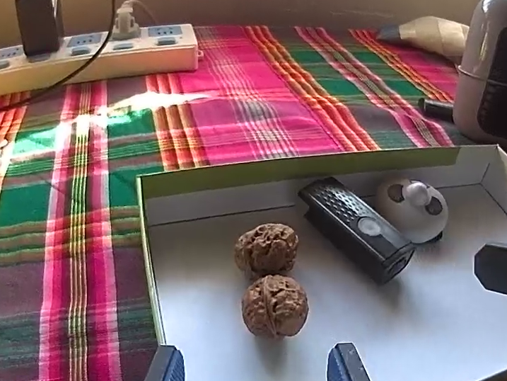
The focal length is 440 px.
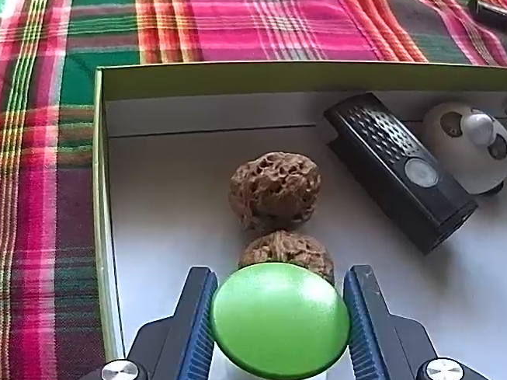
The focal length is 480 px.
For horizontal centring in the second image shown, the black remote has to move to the left.
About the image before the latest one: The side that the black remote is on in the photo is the right.
